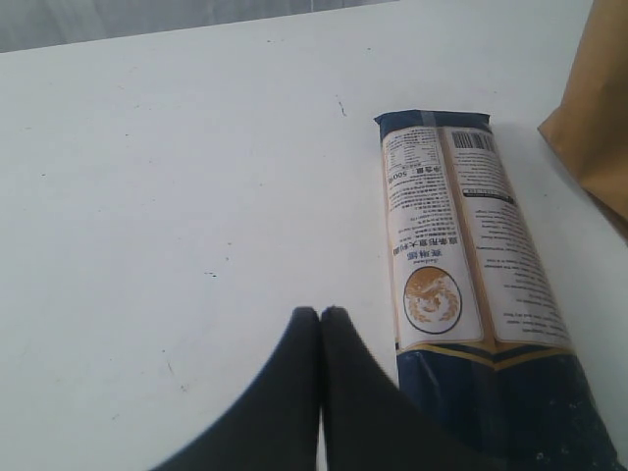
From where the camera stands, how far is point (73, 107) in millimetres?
517

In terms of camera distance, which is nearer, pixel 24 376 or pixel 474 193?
pixel 24 376

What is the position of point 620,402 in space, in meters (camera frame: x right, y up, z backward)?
(0.152, -0.093, -0.240)

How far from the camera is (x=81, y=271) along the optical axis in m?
0.334

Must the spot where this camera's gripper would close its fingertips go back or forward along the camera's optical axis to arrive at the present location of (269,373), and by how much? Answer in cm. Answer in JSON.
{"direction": "back", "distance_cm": 3.5}

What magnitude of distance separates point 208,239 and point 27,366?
13.1cm

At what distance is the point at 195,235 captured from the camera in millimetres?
352

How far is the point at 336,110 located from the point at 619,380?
0.317 meters

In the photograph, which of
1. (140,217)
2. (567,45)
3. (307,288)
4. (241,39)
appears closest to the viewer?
(307,288)

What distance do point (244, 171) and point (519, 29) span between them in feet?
1.266

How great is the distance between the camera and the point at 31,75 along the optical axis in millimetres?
591

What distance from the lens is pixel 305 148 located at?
1.390 feet

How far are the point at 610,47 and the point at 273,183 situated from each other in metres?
0.240

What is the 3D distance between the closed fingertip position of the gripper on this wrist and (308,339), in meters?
0.024

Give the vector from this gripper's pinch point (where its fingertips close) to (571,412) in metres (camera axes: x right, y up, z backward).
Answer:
(0.116, -0.058, -0.102)

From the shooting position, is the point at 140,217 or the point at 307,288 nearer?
the point at 307,288

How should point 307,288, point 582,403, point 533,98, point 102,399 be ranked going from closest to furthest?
1. point 582,403
2. point 102,399
3. point 307,288
4. point 533,98

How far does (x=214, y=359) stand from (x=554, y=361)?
178mm

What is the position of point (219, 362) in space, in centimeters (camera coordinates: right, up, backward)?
(-5.3, -8.4, -27.3)

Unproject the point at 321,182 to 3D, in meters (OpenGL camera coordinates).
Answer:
(0.007, 0.026, -0.387)

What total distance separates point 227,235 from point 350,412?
0.285 meters

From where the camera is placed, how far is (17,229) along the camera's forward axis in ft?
1.224

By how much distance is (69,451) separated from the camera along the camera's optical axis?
0.799ft

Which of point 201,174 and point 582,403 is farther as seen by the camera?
point 201,174

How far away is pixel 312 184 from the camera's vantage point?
384 millimetres

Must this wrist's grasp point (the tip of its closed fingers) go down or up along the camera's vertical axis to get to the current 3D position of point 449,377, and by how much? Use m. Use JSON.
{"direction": "down", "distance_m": 0.047}

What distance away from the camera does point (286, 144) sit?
43.2 centimetres
